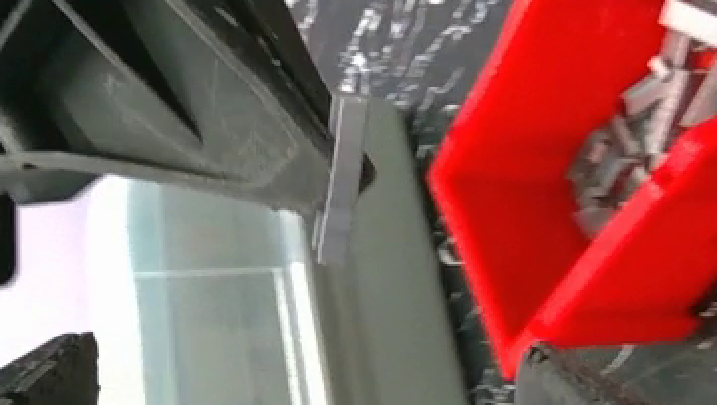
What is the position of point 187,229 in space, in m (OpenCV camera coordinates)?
(-0.106, 0.017, 0.524)

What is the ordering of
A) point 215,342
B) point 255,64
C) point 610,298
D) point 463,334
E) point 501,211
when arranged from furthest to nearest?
point 463,334 > point 215,342 > point 501,211 > point 610,298 > point 255,64

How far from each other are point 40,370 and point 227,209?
42.2 cm

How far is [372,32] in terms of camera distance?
0.709m

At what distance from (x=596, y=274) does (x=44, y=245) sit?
1.748ft

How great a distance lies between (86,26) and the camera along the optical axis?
0.187m

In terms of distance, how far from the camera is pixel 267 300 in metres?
0.515

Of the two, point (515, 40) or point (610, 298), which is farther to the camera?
point (515, 40)

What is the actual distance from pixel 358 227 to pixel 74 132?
1.194ft

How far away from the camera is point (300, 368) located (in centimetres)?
49.7

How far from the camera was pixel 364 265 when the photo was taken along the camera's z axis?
1.799 ft

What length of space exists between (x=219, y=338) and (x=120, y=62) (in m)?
0.326

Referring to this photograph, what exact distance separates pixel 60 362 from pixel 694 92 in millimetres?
311

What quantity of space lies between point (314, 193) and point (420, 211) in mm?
423

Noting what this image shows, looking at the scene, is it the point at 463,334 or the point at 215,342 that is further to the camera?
the point at 463,334

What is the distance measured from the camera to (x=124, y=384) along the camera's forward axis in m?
0.492

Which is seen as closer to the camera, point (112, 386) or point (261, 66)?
point (261, 66)

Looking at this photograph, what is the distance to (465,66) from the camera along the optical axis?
0.565 metres

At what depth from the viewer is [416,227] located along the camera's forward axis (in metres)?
0.587

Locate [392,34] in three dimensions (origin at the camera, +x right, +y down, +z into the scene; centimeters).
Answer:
(2.5, -12.8, 67.0)

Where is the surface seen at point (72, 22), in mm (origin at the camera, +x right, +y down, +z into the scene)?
(-66, -41, 197)

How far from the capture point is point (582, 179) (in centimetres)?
43.6

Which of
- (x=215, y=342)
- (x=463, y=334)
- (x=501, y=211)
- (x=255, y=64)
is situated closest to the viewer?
(x=255, y=64)
